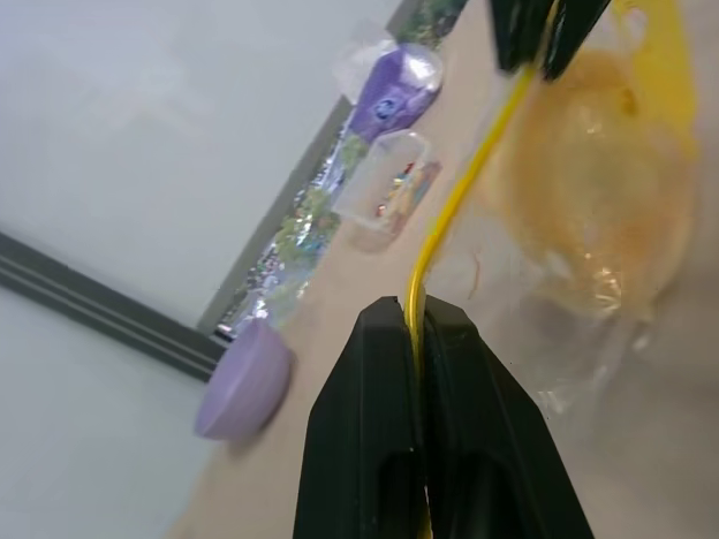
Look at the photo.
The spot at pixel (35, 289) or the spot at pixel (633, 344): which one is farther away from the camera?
The spot at pixel (35, 289)
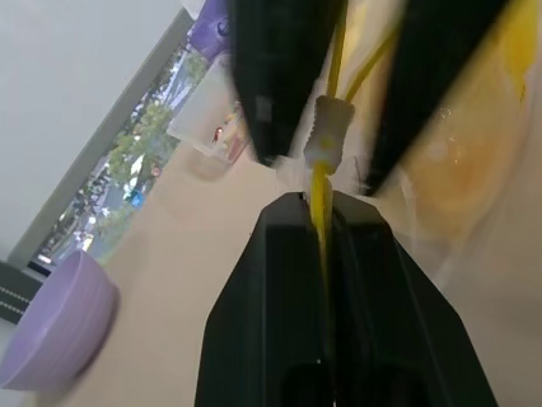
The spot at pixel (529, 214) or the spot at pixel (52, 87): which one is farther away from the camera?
The spot at pixel (52, 87)
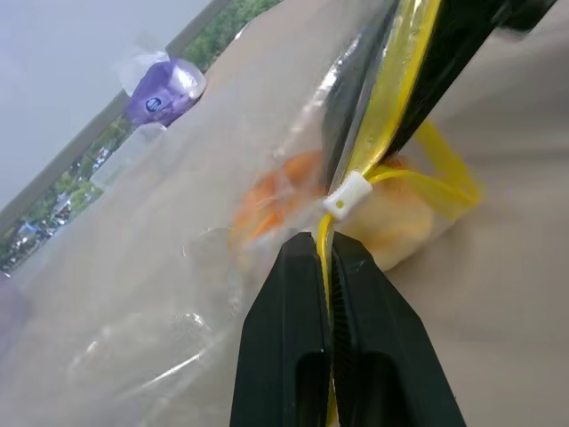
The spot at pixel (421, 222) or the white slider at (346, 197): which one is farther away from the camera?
The spot at pixel (421, 222)
